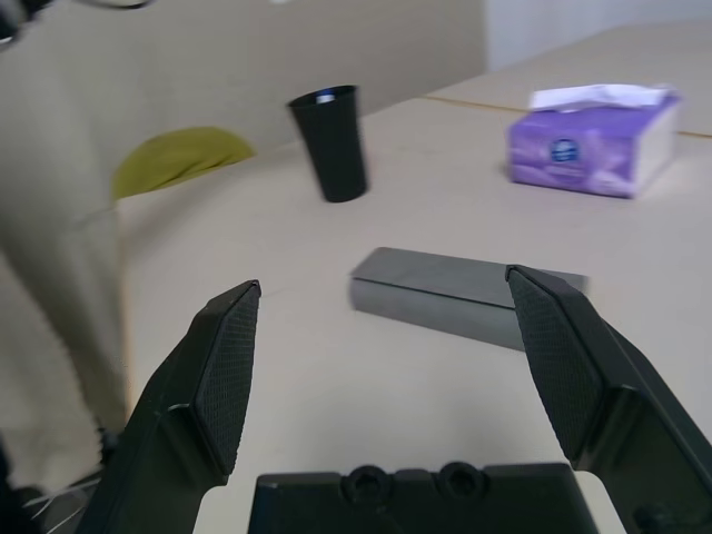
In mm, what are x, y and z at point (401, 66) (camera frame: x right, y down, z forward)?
(143, -571, 1238)

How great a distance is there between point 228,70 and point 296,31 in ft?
0.649

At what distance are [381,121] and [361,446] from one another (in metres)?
0.662

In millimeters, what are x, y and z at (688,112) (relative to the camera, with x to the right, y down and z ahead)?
(414, -189, 532)

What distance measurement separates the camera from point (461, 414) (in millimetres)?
255

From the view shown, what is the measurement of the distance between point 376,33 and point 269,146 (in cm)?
41.8

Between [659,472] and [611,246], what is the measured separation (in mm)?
327

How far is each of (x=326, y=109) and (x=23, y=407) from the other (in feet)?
3.702

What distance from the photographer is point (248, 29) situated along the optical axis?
1.031 m

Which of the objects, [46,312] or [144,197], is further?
[46,312]

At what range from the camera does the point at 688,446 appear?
0.066 metres

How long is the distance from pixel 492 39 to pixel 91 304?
53.32 inches

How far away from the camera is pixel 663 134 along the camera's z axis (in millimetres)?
402

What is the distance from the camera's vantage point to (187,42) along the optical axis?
3.231 ft

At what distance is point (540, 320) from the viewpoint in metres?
0.108

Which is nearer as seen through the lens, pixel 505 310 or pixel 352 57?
pixel 505 310

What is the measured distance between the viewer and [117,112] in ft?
3.208

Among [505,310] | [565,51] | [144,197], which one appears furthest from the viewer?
[565,51]

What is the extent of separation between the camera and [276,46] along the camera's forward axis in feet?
3.517

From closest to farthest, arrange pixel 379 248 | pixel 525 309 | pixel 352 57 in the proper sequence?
1. pixel 525 309
2. pixel 379 248
3. pixel 352 57

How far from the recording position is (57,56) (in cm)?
89.1

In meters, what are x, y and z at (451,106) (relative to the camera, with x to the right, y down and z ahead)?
(0.180, -0.288, 0.781)

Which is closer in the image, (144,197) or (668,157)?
(668,157)
